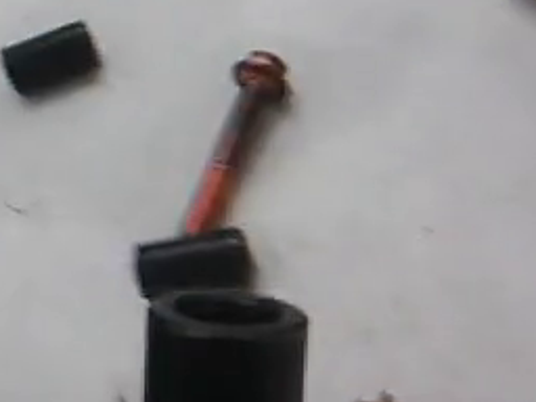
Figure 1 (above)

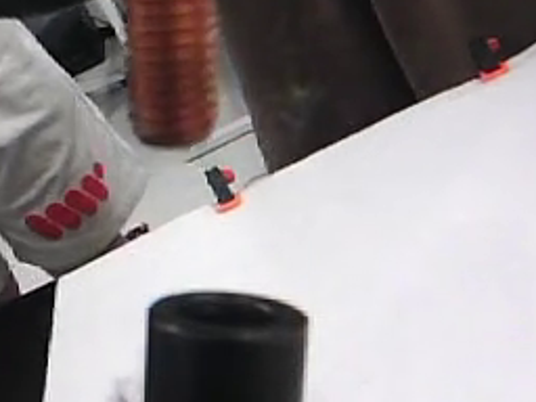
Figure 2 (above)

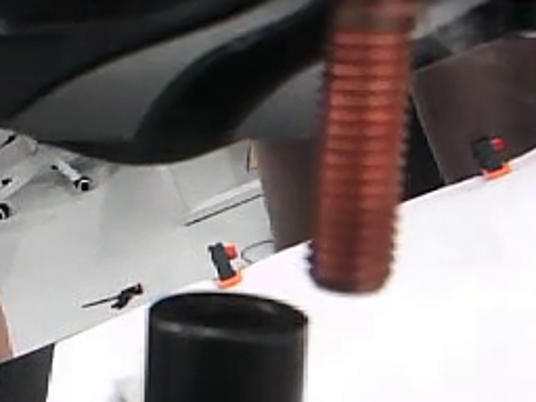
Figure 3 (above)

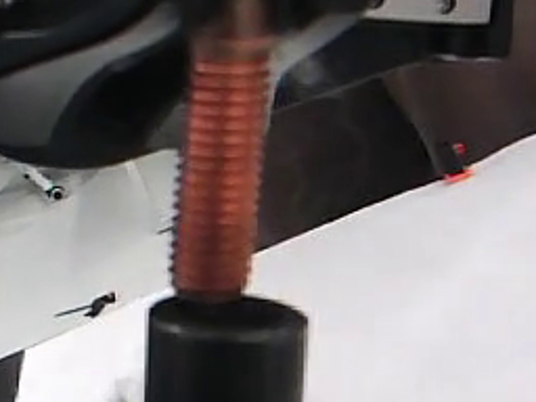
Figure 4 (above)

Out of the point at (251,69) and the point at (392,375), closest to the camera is the point at (251,69).
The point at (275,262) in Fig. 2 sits 590 millimetres from the camera.
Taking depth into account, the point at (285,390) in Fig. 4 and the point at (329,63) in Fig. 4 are 100 millimetres apart.
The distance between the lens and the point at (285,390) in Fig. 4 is 105 millimetres.
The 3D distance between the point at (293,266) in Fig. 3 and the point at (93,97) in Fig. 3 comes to 568 millimetres.
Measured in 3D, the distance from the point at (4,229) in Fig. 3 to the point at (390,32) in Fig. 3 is 3677 millimetres.
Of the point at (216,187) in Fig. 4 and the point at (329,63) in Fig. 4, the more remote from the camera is the point at (329,63) in Fig. 4.
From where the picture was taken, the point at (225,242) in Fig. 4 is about 106 millimetres away.
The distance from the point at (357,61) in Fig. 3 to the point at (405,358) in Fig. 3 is 451 millimetres.
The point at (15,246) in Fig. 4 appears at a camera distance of 3358 millimetres.
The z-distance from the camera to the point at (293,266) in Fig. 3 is 692 millimetres.
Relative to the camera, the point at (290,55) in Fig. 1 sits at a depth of 357 millimetres.
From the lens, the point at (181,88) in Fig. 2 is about 94 millimetres away.
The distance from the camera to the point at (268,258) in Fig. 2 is 599 millimetres.
